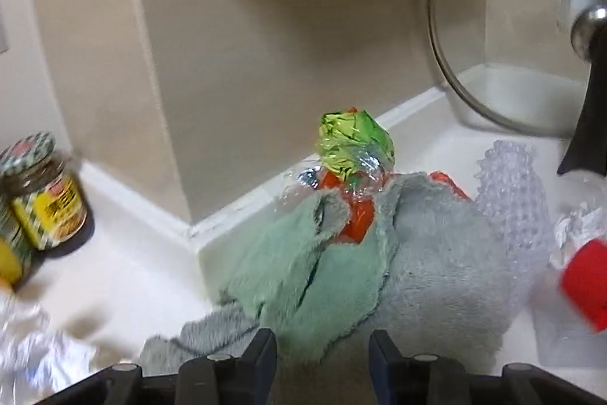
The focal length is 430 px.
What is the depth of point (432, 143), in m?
0.437
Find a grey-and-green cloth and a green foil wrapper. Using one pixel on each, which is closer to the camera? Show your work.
Grey-and-green cloth: at (441, 273), depth ≈ 19.6 cm
Green foil wrapper: at (351, 142), depth ≈ 25.6 cm
Comparison: 19.6 < 25.6
Answer: grey-and-green cloth
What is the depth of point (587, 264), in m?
0.161
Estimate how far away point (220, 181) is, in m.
0.257
